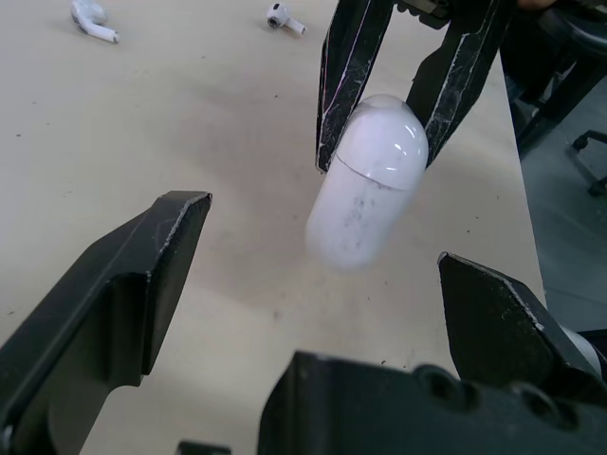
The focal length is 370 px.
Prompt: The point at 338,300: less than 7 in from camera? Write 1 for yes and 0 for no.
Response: 1

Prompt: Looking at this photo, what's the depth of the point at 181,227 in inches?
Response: 3.0

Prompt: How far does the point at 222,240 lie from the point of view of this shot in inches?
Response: 5.8

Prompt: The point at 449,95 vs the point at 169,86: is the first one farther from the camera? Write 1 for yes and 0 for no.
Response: 0

